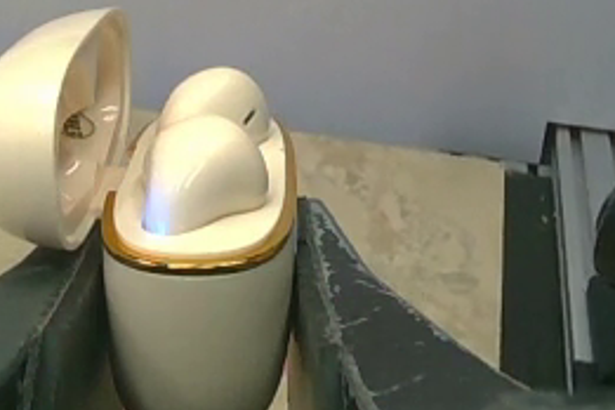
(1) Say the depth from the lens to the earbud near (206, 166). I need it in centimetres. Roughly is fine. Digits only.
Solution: 11
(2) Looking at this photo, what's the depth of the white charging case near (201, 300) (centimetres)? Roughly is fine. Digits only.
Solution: 10
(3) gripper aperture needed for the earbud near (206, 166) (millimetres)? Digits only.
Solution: 15
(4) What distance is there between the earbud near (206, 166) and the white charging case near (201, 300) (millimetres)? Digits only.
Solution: 15
